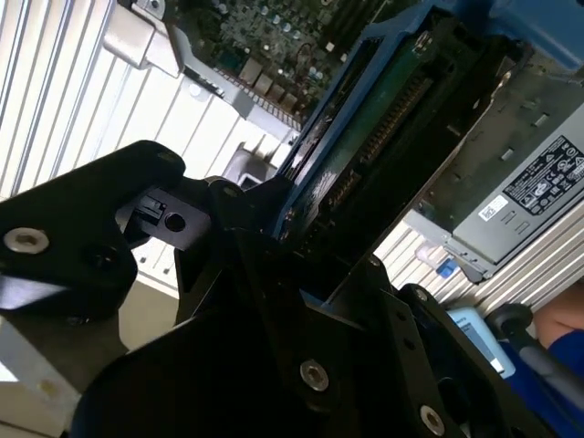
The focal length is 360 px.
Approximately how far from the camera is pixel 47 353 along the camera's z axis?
0.06 m

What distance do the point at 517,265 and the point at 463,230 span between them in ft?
0.97

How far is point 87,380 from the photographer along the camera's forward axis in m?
0.06

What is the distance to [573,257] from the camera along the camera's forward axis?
0.56m

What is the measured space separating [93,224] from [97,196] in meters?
0.01

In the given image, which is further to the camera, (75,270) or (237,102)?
(237,102)

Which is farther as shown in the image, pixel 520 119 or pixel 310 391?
pixel 520 119

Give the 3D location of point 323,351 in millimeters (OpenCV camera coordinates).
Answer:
(7, 27, 73)

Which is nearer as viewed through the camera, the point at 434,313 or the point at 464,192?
the point at 434,313

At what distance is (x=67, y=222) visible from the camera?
0.243 ft

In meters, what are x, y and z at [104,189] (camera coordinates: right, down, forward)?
(-0.045, -0.007, 0.087)

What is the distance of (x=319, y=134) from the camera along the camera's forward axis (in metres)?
0.15

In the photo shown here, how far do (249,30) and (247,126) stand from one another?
0.375 feet

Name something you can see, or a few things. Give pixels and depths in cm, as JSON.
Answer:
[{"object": "motherboard", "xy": [265, 37], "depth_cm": 40.4}]

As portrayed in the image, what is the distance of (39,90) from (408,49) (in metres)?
0.51

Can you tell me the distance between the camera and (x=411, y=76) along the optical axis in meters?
0.10

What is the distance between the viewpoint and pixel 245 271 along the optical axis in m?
0.08

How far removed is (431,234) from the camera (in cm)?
34.8
